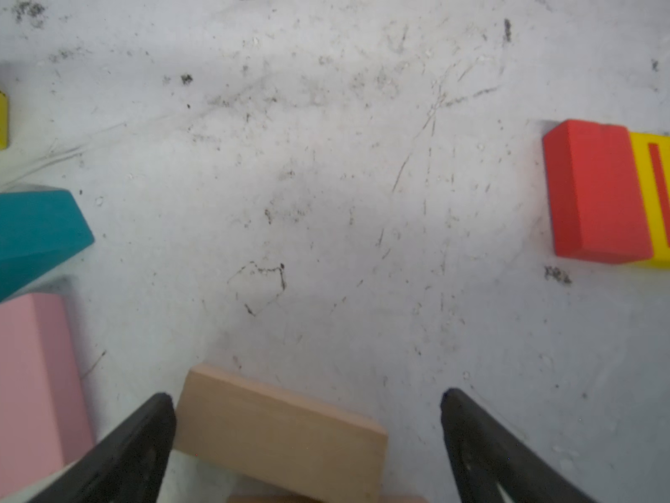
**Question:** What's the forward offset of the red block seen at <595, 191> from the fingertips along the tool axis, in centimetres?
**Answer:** 5.7 cm

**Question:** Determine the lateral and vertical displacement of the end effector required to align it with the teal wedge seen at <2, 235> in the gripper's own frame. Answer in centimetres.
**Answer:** 11.4 cm to the left, then 4.1 cm up

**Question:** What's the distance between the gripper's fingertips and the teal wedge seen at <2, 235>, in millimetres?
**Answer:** 126 mm

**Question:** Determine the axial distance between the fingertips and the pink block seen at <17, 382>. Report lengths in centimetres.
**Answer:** 0.8 cm

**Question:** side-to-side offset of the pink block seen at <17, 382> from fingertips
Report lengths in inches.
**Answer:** 4.0 in to the left

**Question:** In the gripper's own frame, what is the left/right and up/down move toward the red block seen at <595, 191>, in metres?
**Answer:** 0.129 m to the right, then 0.050 m up

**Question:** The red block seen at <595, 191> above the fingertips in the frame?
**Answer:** yep

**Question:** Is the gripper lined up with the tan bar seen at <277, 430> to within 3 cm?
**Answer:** yep

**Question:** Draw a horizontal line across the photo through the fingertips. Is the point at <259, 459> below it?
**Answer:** yep

